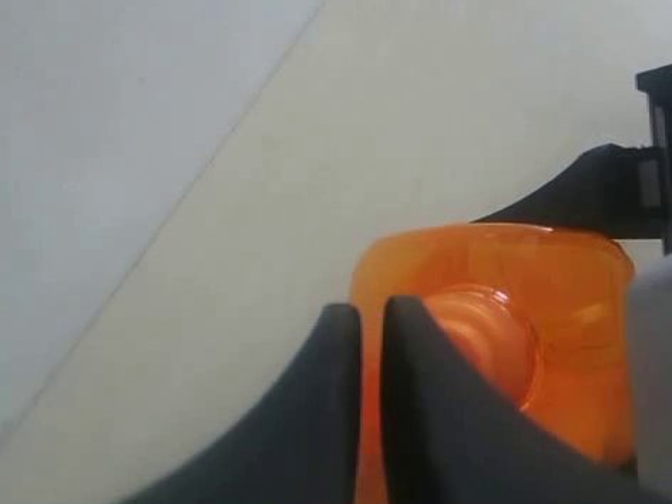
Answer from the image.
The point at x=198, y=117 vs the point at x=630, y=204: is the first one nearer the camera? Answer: no
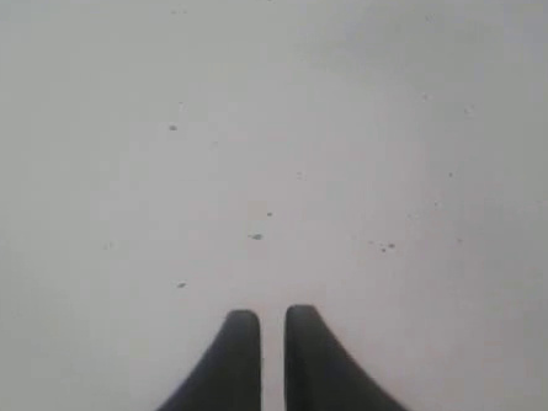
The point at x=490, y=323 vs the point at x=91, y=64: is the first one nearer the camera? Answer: no
